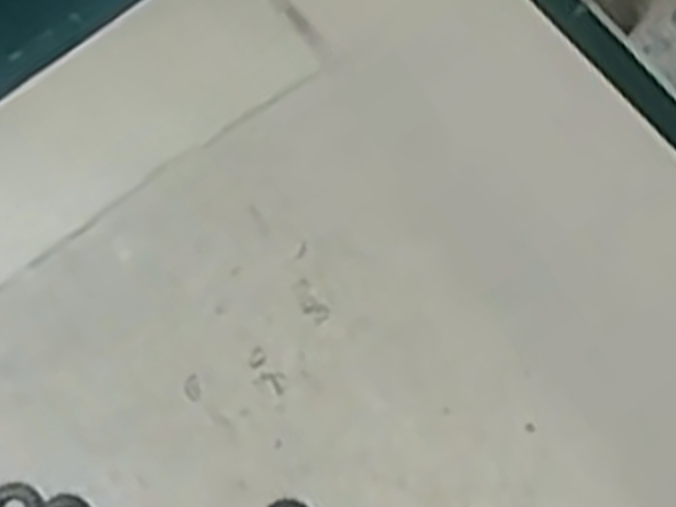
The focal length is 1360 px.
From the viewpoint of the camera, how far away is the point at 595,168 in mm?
273

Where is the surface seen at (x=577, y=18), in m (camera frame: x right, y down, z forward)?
(0.052, -0.050, 0.292)

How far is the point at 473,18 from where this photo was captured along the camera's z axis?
0.286 meters

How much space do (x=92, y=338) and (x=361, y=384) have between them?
5.6cm

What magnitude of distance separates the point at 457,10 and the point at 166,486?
0.375ft

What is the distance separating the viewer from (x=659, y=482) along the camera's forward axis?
251 mm

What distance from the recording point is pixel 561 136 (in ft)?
0.904

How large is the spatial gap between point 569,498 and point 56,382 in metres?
0.104

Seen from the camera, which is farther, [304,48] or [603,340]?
[304,48]

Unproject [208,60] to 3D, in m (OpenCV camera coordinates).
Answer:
(-0.027, -0.041, 0.298)

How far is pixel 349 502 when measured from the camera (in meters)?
0.259

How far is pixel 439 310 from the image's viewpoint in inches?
10.60

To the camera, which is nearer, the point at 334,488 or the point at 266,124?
the point at 334,488

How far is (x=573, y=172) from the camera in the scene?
0.273m

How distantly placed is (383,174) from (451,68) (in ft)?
0.087

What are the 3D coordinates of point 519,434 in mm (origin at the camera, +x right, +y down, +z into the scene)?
(35, 35, 258)

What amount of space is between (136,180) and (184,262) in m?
0.021

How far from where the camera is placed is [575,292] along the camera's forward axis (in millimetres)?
266

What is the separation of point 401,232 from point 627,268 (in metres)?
0.046

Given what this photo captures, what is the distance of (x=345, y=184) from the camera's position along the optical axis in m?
0.280
